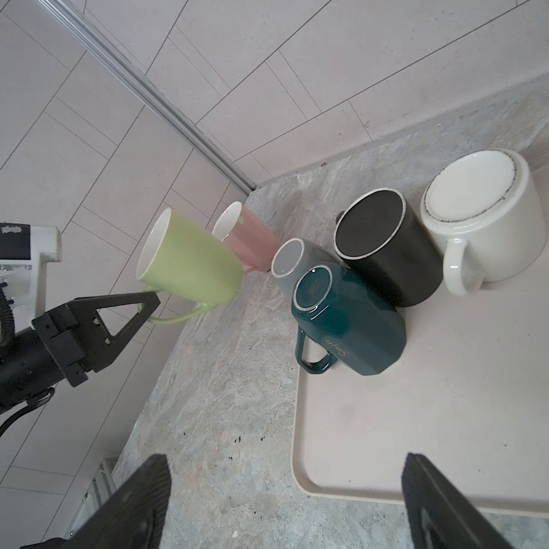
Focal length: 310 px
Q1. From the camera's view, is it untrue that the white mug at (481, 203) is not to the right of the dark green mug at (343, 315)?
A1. Yes

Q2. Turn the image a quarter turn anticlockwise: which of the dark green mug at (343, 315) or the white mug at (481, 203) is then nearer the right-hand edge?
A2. The dark green mug

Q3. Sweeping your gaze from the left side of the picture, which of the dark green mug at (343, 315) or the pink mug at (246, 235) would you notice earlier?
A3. The pink mug

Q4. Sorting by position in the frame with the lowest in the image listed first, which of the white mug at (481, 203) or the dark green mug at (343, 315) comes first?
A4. The dark green mug

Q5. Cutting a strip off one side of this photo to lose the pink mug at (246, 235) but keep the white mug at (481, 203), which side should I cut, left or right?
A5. Left

